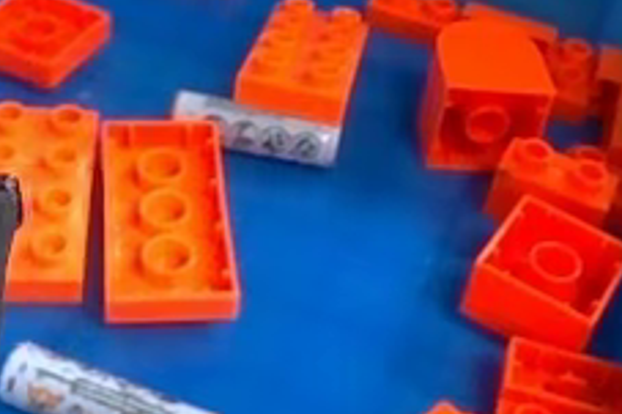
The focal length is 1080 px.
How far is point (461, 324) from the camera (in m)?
0.265
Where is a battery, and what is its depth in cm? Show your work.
Pixel: (256, 132)
Edges: (174, 111), (336, 151)
Size in the image = √((336 - 174)² + (151 - 111)²) = 167 px
Actual size ≈ 4.6 cm
Depth = focal length · actual size / size in the image = 1080 · 4.6 / 167 = 29.7 cm
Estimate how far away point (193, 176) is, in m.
0.281
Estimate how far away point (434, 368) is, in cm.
25.4
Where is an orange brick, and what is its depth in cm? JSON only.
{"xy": [45, 146], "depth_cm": 28.0}
